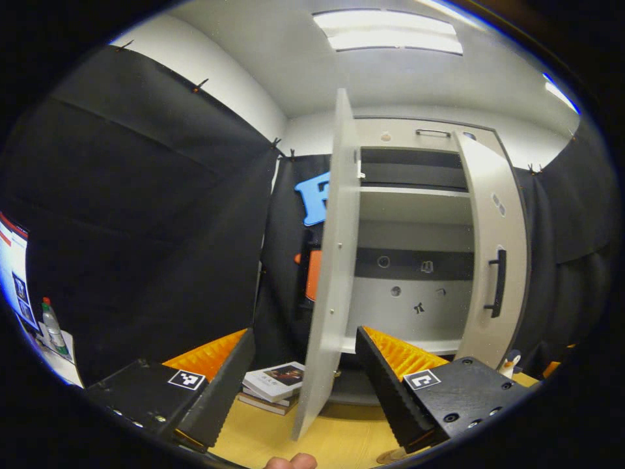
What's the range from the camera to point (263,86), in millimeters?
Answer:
1873mm
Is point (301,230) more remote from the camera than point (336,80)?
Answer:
No
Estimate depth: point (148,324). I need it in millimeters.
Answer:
490mm
